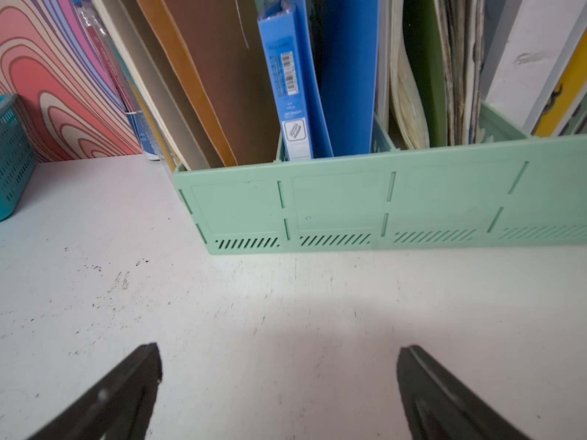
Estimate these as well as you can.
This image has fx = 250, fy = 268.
(1) depth from camera for point (387, 348)
A rough figure will do. Spell it out.
Solution: Seventeen centimetres
(2) Say whether the green file rack near (439, 198) is located less than 13 centimetres from the camera that shot this.
Solution: No
(3) Does point (422, 118) appear deeper in the image than point (490, 414)?
Solution: Yes
(4) Distance from the green file rack near (439, 198) to point (89, 311)? A rough figure will do. Spell it out.
Solution: Thirty-one centimetres
